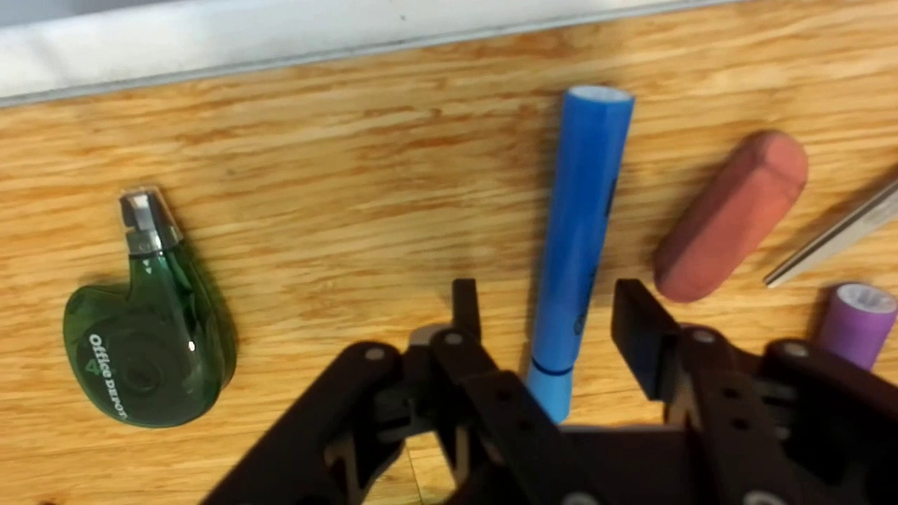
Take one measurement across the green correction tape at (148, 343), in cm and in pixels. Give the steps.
Physical size ≈ 5.3 cm
Opposite edges: (68, 359), (206, 279)
Apparent size = √((206 - 68)² + (359 - 279)²) = 160 px
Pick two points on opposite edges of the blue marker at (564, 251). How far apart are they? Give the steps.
Physical size ≈ 1.7 cm
Opposite edges: (543, 247), (600, 259)
Apparent size = √((600 - 543)² + (259 - 247)²) = 58 px
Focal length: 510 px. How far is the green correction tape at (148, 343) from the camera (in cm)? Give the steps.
Depth = focal length · physical size / apparent size = 510 · 5.3 / 160 = 16.9 cm
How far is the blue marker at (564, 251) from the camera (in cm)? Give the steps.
Depth = focal length · physical size / apparent size = 510 · 1.7 / 58 = 14.9 cm
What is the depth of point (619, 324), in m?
0.162
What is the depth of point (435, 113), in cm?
14.4
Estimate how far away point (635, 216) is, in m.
0.162
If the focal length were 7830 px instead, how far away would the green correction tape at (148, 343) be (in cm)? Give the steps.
Depth = focal length · physical size / apparent size = 7830 · 5.3 / 160 = 259.4 cm
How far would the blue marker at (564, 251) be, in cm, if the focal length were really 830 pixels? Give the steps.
Depth = focal length · physical size / apparent size = 830 · 1.7 / 58 = 24.3 cm
